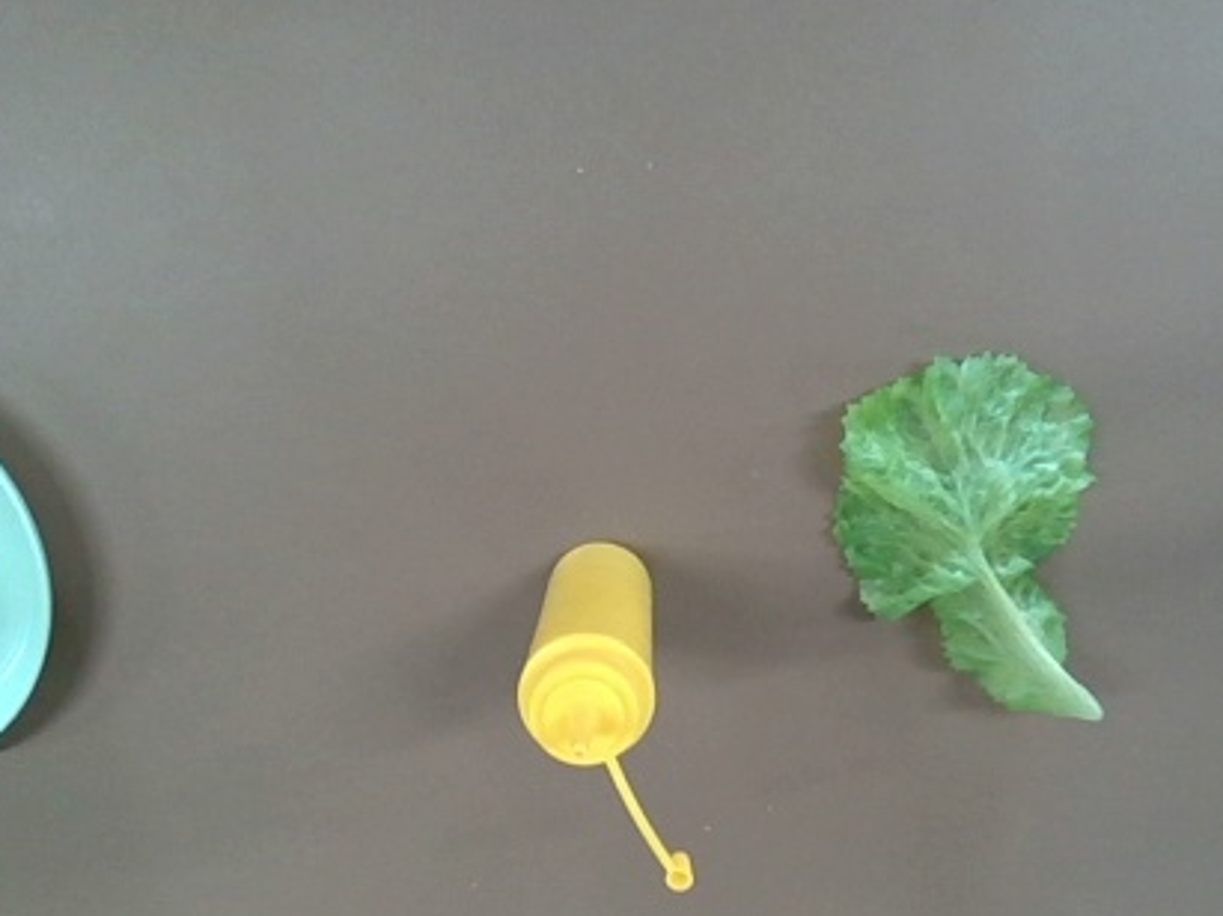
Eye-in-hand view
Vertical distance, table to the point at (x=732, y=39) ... 0.0 cm
